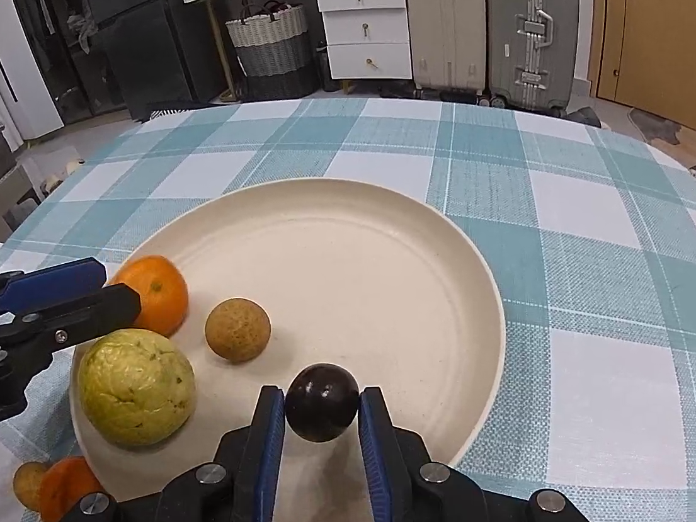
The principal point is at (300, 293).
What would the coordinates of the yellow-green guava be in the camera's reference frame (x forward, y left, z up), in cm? (13.7, 7.2, -3.2)
